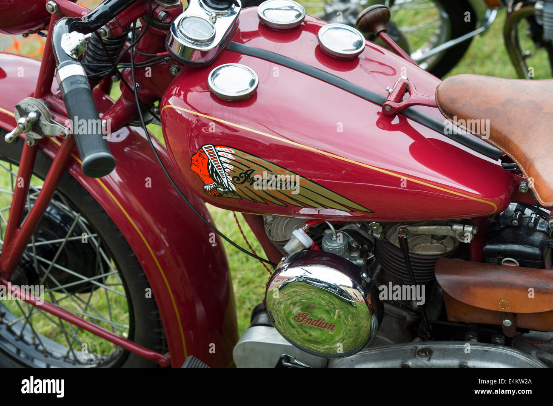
Prompt: Work out how far point <272, 80> is from the camera's viewpoint.
Response: about 120.3 centimeters

Prompt: How far is the black handlebar grip from me, looking through this camera?
Response: about 105.8 centimeters

Prompt: Tell me the distance from the viewpoint to the indian head logo decal at pixel <261, 180>.
Response: about 118.4 centimeters

Prompt: Q: distance between the red fuel tank at pixel <323, 138> and the black rubber strap on tank at pixel <366, 96>?
Response: about 9.7 centimeters

